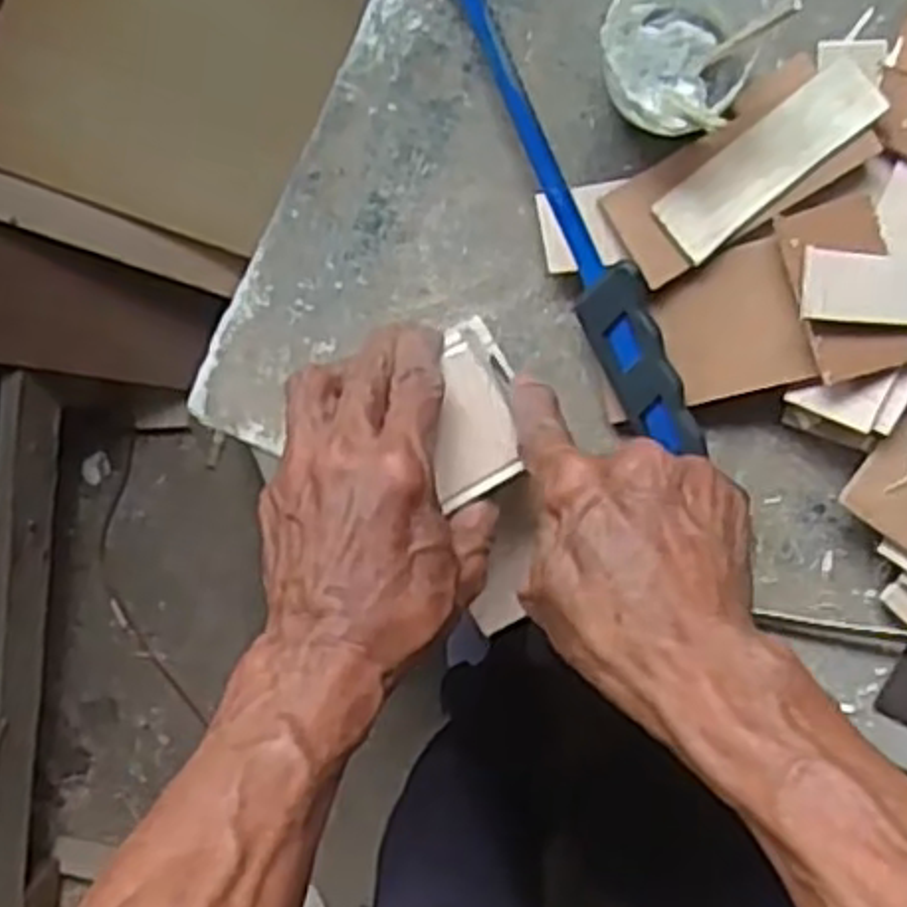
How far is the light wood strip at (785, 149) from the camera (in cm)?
46.6
